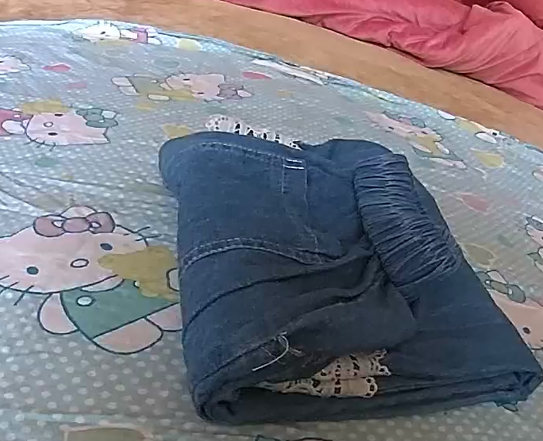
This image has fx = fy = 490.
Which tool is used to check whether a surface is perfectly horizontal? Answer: A spirit level
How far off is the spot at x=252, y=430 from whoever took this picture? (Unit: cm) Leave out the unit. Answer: 18.3
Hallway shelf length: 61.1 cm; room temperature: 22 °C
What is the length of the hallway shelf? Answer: 61.1 cm
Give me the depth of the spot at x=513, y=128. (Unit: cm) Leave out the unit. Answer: 70.1
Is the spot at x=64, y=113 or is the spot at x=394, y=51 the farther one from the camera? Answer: spot at x=394, y=51
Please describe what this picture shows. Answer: A dark blue denim garment with a gathered elastic section and cream lace is folded on a pale, dotted cover printed with cartoon cats, with pinkish-red fabric in the top right corner.
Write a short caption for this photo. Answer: A folded blue denim garment with lace trim rests on a cartoon-cat print cover.
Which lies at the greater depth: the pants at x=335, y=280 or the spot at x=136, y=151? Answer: spot at x=136, y=151
